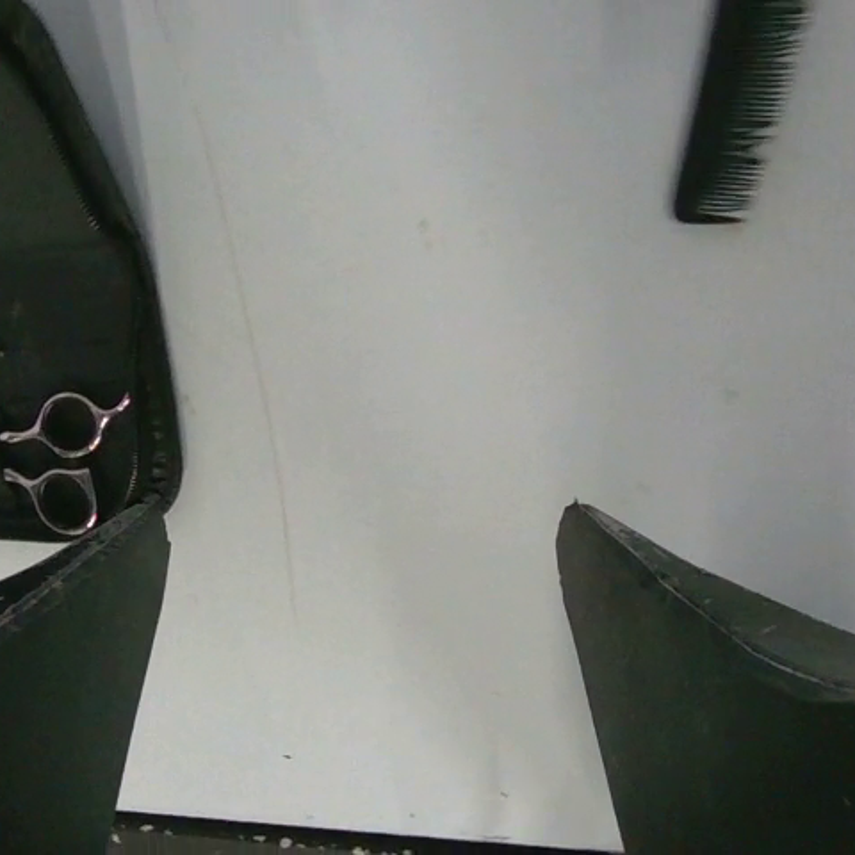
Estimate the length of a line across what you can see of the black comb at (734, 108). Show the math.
Physical span ~ 2.3 cm
Edge pixels: (696, 100), (779, 119)
Span in pixels = sqrt((779 - 696)**2 + (119 - 100)**2) = 85 px
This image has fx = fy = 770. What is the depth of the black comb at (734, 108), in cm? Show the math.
Distance from the camera = focal length * physical span / span in pixels = 770 * 2.3 / 85 = 20.8 cm
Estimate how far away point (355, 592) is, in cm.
28.5
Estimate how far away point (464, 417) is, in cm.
25.7
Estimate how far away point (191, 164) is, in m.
0.257
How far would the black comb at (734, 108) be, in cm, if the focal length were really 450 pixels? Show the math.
Distance from the camera = focal length * physical span / span in pixels = 450 * 2.3 / 85 = 12.2 cm
